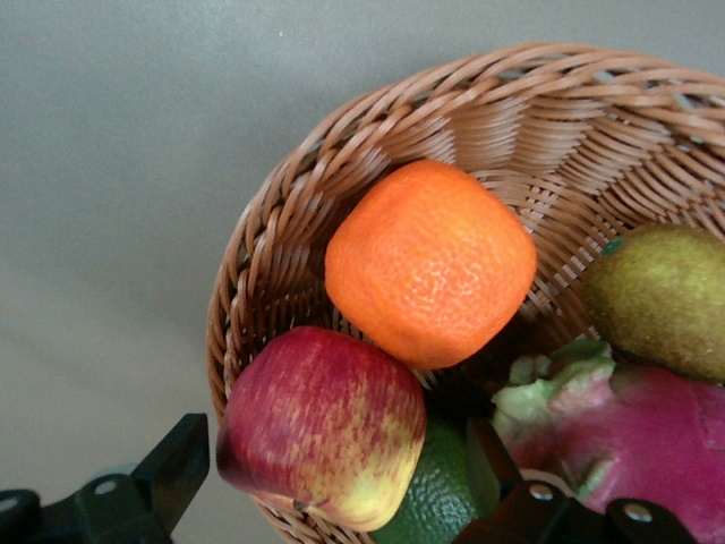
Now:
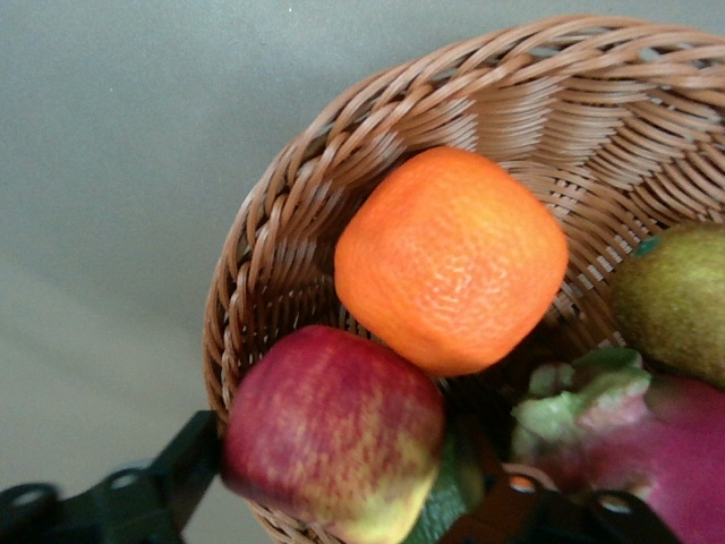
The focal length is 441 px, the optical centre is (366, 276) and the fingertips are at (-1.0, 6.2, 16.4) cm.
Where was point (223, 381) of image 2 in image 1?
[225, 379]
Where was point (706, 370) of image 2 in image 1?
[667, 357]
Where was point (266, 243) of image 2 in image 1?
[264, 250]
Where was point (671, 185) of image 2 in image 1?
[633, 190]
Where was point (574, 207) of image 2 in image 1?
[548, 212]
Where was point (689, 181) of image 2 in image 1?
[648, 187]
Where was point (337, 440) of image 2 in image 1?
[329, 423]
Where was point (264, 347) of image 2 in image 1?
[262, 346]
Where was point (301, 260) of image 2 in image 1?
[296, 265]
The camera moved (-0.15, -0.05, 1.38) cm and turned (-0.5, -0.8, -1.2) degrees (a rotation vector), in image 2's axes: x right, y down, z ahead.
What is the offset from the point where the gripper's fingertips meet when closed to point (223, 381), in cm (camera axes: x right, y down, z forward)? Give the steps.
Same point in image 1: (225, 379)
Lens distortion: small
Corrected for the turn = (225, 379) rotated by (0.5, 0.8, 1.2) degrees = (230, 372)
Shift in y = 372 − 381 = -9 px, too small to triangulate
Depth by eye ≈ 16.4 cm
Right of the camera = (x − centre x) × depth ÷ focal length = (223 − 366) × 16.4 ÷ 441 = -5.3 cm
Down from the camera = (y − centre y) × depth ÷ focal length = (381 − 276) × 16.4 ÷ 441 = 3.9 cm
Offset = (right, down, depth) − fingertips = (-5.3, 3.9, 16.4) − (-1.0, 6.2, 16.4) = (-4.3, -2.3, 0.0) cm
Would the fingertips close on that exact spot? no
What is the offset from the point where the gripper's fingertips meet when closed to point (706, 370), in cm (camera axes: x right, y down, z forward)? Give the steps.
Same point in image 1: (667, 357)
Lens distortion: small
Corrected for the turn = (667, 357) rotated by (0.5, 0.8, 1.2) degrees = (674, 360)
Shift in x = 674 − 706 = -32 px
Pixels from centre = 674 − 366 = 308 px
Depth = (focal length × move right − pixels from centre × move ahead) ÷ shift = (441 × (-0.15) − 308 × 1.38) ÷ (-32) = (-66.15 − 425.04) ÷ (-32) = -491.19 ÷ (-32) = 15.3 cm
Right of the camera ≈ 12.0 cm
Down from the camera ≈ 3.3 cm
Offset = (right, down, depth) − fingertips = (12.0, 3.3, 15.3) − (-1.0, 6.2, 16.4) = (13.0, -2.9, -1.1) cm
Would the fingertips close on that exact spot? no
